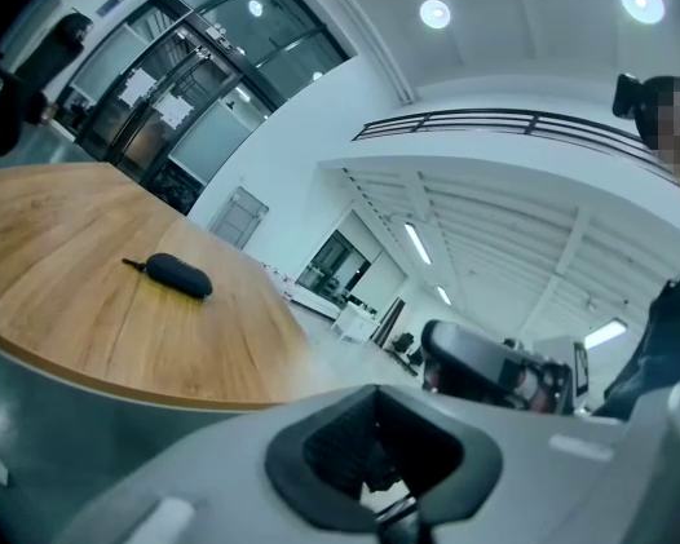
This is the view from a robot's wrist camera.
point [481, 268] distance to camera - 256.2 cm
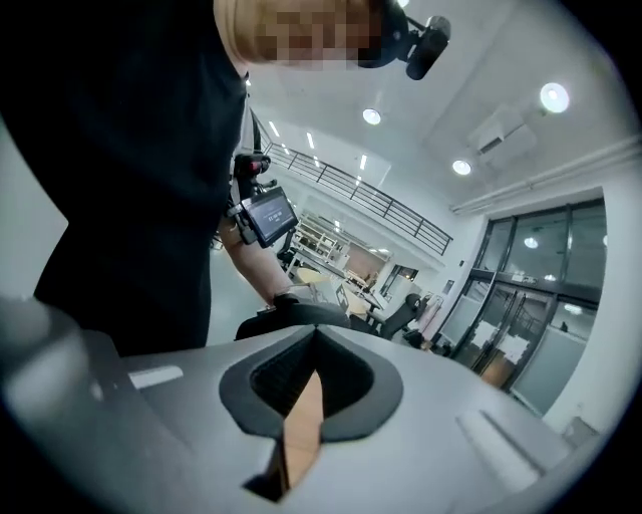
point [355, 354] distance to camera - 6.7 cm
